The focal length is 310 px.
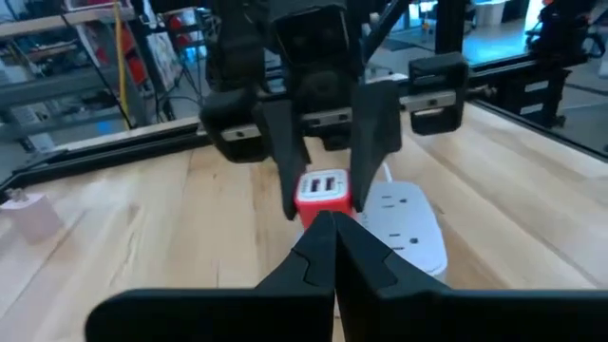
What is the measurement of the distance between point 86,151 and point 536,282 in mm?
630

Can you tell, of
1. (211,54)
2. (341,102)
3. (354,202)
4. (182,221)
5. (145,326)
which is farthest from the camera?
(211,54)

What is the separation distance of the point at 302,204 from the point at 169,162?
366 millimetres

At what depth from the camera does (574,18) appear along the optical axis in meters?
0.525

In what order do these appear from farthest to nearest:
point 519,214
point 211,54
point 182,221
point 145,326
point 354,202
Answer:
1. point 211,54
2. point 182,221
3. point 519,214
4. point 354,202
5. point 145,326

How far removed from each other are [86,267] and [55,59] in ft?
13.394

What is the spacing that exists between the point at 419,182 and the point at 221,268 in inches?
8.56

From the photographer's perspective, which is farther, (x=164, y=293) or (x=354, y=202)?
(x=354, y=202)

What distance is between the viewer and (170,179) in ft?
1.398

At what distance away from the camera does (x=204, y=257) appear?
0.282 meters

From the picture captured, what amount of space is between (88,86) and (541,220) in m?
2.125

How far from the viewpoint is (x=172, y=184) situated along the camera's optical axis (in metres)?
0.412

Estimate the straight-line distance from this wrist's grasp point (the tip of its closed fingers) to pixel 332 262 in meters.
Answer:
0.041

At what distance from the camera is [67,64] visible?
329.8 cm

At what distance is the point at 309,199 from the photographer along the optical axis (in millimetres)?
170

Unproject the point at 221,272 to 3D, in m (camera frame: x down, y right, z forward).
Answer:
(0.084, -0.073, 0.264)

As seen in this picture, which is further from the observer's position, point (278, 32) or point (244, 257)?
point (244, 257)

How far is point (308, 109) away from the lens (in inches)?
8.95

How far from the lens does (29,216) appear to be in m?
0.339

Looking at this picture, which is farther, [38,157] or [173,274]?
[38,157]

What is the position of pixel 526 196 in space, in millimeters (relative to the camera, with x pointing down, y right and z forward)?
(21, 207, 286)

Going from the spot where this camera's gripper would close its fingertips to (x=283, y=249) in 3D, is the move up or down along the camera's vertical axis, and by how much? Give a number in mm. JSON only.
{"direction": "down", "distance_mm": 49}

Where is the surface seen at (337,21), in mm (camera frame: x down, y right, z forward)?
(-92, 19, 186)

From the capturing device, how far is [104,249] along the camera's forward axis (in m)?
0.314

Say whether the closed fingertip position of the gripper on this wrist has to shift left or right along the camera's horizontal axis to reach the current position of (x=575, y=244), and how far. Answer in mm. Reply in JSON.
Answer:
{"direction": "right", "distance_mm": 197}

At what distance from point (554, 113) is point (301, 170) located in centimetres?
61.9

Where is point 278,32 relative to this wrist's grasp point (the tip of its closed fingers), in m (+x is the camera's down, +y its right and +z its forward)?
(-0.108, -0.028, 0.084)
